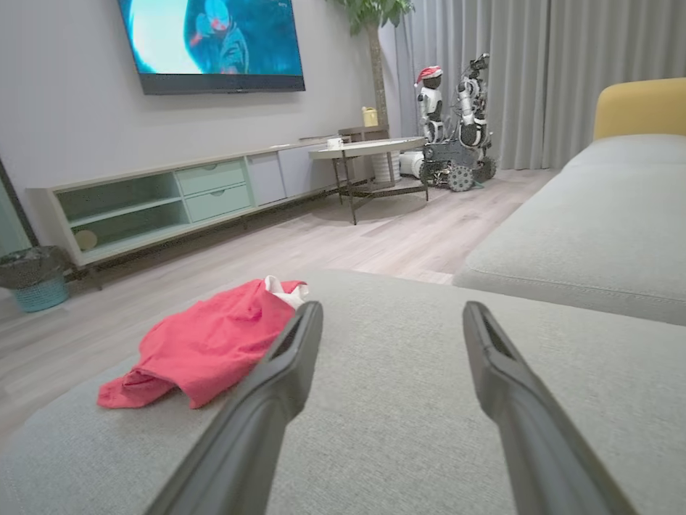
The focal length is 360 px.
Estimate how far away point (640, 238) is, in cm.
62.3
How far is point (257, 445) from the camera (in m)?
0.068
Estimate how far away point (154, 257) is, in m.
2.101
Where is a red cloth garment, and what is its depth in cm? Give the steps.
Location: (205, 345)
Edge pixels: (115, 408), (279, 298)
Size in the image = √((279 - 115)² + (408 - 298)²) = 197 px
Actual size ≈ 19.8 cm
Depth = focal length · actual size / size in the image = 360 · 19.8 / 197 = 36.2 cm
